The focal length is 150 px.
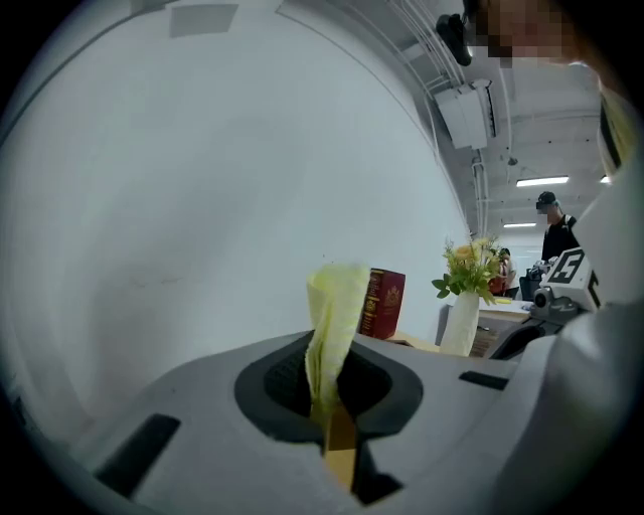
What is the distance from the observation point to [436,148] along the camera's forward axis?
1075 mm

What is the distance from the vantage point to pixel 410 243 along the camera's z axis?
25.04 inches

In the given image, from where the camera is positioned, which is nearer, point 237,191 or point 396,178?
point 237,191

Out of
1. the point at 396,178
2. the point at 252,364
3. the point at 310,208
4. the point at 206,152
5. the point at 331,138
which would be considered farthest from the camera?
the point at 396,178

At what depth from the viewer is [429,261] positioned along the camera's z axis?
81.5 cm

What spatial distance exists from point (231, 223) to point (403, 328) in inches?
30.20

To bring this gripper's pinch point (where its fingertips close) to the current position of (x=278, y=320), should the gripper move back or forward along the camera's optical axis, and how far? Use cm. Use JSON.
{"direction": "forward", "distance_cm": 17.9}

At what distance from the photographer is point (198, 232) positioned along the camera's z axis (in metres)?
0.209

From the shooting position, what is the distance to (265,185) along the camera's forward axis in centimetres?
27.3

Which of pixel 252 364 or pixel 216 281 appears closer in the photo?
pixel 252 364

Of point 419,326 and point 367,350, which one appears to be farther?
point 419,326

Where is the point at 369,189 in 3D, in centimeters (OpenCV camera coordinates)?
(15.8, -22.0, 46.0)

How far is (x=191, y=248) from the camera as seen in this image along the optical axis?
0.203 m

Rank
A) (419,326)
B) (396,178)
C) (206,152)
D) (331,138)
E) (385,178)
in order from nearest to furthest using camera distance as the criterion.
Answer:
(206,152) → (331,138) → (385,178) → (396,178) → (419,326)

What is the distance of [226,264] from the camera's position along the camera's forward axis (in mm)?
236

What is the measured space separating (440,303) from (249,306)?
1.418 meters

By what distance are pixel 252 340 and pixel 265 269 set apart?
0.143 metres

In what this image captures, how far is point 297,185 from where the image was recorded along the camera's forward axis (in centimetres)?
31.3

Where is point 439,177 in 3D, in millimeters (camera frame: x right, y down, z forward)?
(1065, -717, 1077)

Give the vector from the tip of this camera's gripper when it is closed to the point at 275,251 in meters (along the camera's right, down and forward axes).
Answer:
(-0.097, -0.062, 0.178)

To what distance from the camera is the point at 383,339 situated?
439mm

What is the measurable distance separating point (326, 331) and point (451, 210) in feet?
6.498

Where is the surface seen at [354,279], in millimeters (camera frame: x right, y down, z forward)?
(20, 13, 88)

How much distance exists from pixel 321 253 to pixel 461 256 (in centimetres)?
31.9

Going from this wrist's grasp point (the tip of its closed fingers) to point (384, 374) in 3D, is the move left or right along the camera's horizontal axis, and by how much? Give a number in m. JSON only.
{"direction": "right", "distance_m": 0.019}

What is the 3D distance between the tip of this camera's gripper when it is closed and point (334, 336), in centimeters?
3.7

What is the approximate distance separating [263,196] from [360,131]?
0.458 meters
